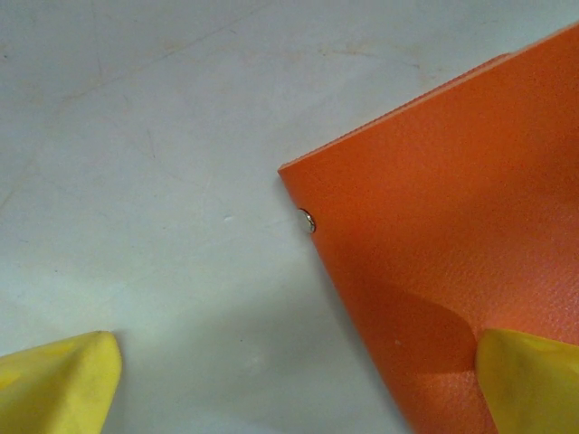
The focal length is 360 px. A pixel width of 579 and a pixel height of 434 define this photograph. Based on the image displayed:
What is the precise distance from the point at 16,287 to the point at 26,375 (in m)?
0.033

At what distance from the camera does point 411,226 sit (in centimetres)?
8.5

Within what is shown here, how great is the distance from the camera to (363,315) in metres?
0.091

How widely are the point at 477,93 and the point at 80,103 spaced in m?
0.094

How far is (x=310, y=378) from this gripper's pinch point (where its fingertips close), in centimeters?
1.6

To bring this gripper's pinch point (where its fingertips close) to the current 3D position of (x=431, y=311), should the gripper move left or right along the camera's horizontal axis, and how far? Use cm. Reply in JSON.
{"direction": "right", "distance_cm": 3.4}

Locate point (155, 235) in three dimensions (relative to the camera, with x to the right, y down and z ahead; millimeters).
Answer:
(-35, 5, 93)

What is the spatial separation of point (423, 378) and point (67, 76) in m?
0.117

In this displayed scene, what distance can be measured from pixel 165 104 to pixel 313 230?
0.158ft

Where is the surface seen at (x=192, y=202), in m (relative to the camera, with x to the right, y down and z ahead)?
(-0.025, -0.003, 0.092)

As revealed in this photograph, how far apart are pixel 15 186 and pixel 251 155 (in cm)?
6.0

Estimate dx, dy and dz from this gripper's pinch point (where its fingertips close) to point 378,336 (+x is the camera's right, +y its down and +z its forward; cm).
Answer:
(2.1, -0.4, -0.2)

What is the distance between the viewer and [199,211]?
93 mm

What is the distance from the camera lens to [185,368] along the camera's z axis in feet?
0.327

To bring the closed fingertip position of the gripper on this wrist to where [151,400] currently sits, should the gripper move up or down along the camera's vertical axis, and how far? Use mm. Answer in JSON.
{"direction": "down", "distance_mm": 18}

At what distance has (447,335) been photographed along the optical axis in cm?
9.1

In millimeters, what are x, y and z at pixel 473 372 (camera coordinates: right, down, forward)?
(48, 41, 93)

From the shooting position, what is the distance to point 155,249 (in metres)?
0.093

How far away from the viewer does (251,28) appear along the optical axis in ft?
0.283

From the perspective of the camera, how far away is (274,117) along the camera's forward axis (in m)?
0.090

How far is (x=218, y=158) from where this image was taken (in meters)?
0.091
